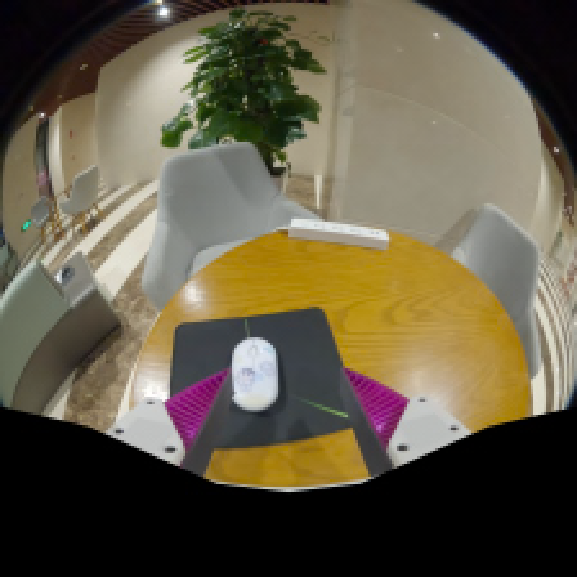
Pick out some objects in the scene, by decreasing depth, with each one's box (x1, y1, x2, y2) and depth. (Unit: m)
- gray chair: [142, 142, 319, 309]; 0.936 m
- white power strip: [288, 219, 389, 250]; 0.501 m
- white computer mouse: [232, 337, 278, 412]; 0.269 m
- black mouse pad: [170, 309, 353, 448]; 0.257 m

